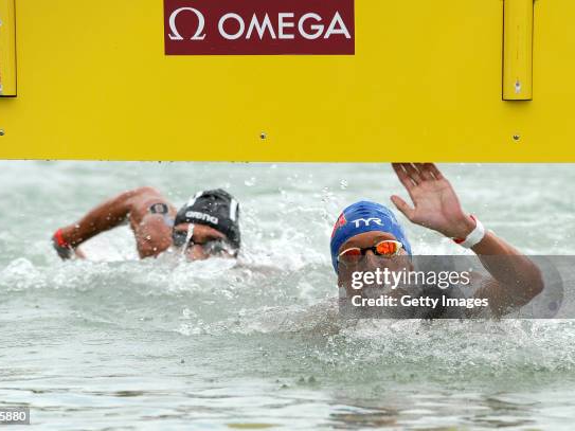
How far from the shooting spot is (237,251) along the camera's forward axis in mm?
18937

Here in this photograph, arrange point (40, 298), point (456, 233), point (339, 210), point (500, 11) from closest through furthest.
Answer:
1. point (500, 11)
2. point (456, 233)
3. point (40, 298)
4. point (339, 210)

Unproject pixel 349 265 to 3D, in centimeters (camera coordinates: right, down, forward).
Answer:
(30, 24, 1304)

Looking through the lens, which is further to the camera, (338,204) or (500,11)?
(338,204)

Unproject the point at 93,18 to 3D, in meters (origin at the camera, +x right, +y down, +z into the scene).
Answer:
(-0.70, -0.71, 9.78)

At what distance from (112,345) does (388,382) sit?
2675mm

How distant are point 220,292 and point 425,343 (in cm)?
451

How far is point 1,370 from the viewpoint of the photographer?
12387 millimetres

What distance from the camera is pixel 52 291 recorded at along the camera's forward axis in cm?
1765

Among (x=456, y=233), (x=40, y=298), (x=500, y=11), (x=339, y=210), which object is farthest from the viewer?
(x=339, y=210)

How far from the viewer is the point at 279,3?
384 inches

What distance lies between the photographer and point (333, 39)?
966 centimetres

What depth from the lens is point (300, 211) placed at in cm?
2353

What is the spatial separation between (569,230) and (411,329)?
10.1m

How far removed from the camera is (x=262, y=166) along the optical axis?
2841cm

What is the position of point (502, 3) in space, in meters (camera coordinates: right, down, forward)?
(0.75, -0.74, 9.48)

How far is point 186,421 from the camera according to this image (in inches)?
398

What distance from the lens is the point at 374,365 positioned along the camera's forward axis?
12009 millimetres

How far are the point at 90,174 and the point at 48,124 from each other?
62.1 feet

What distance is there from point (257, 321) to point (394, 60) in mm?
5122

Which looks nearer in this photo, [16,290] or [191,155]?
[191,155]

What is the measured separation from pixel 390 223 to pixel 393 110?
3.88 m

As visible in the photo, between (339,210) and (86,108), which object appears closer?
(86,108)
